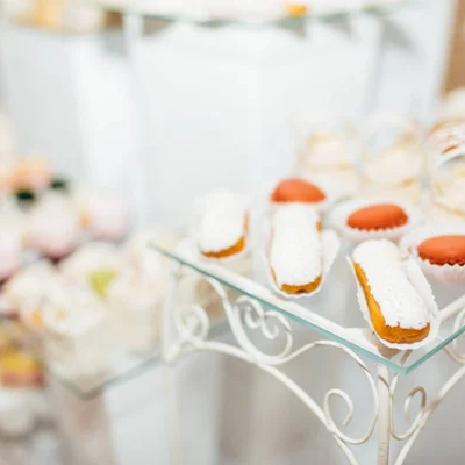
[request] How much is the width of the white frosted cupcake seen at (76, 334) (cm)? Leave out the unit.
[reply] 5.6
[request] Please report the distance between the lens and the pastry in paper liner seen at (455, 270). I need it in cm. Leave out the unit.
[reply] 63.1
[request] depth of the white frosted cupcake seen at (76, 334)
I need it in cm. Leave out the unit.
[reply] 83.0
